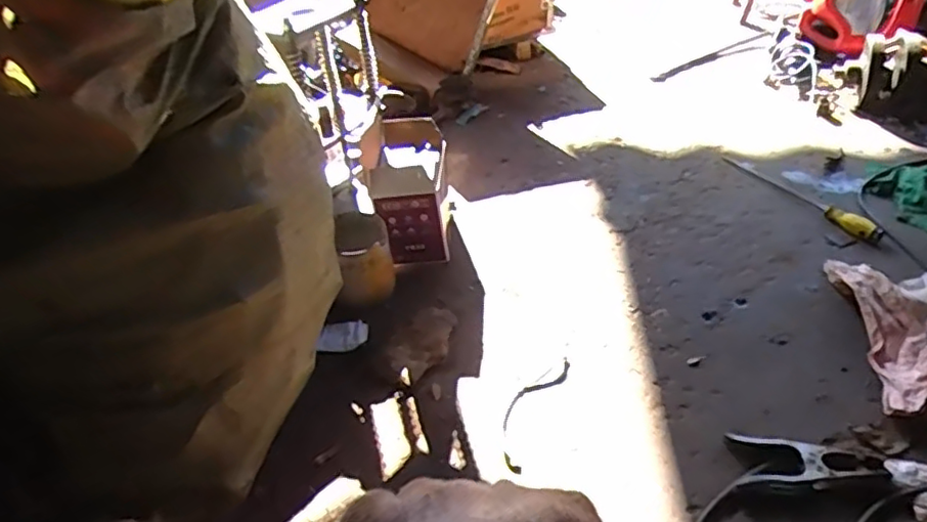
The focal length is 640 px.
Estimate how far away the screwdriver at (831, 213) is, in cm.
136.4
